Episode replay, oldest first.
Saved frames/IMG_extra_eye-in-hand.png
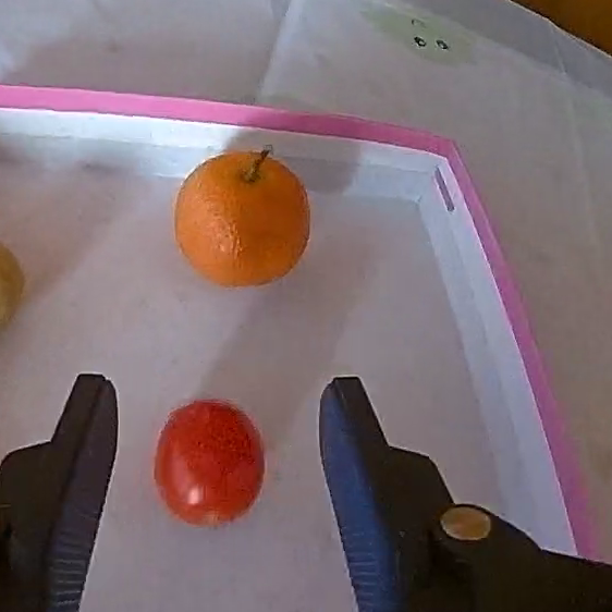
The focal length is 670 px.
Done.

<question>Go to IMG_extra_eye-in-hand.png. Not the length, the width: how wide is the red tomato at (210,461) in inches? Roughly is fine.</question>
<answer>around 1 in</answer>
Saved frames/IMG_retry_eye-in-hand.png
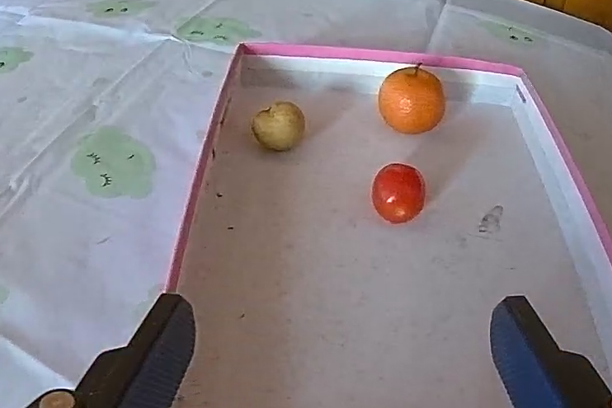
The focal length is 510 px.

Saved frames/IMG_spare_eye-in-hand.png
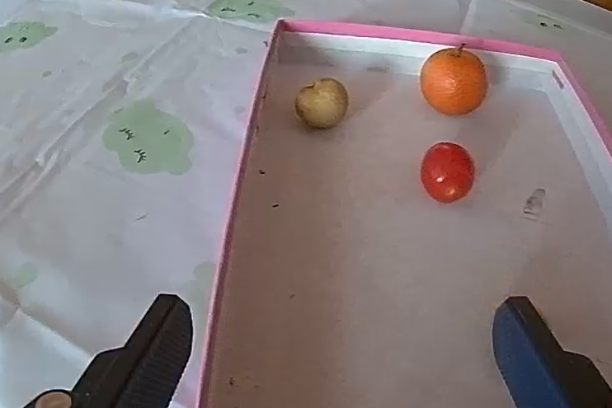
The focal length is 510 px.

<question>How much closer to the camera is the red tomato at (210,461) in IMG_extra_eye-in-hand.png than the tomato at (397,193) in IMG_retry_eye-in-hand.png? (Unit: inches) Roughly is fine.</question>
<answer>4 in</answer>
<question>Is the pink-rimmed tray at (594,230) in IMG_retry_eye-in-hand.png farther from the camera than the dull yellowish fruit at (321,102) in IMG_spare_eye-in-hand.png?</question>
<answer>no</answer>
